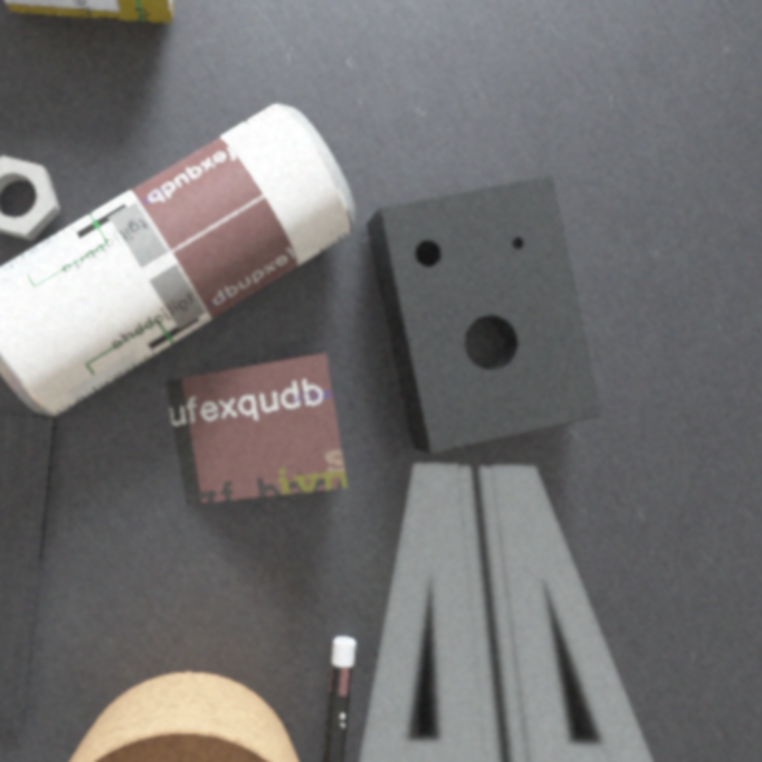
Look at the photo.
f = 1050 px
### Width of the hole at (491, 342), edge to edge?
2cm.

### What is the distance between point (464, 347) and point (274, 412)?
8cm.

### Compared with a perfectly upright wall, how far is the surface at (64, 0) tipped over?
0 deg.

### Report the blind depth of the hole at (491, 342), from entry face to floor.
2cm.

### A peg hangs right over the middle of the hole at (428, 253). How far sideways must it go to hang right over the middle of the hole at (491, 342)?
4cm.

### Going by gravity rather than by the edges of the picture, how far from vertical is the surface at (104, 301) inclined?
79 deg.

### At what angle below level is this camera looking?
81 deg.

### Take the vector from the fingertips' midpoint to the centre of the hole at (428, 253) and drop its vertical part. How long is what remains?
8cm.

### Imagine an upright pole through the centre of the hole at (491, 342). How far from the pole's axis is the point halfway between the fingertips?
8cm.

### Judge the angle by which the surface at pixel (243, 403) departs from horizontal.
35 deg.

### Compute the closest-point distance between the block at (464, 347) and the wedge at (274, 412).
3cm.

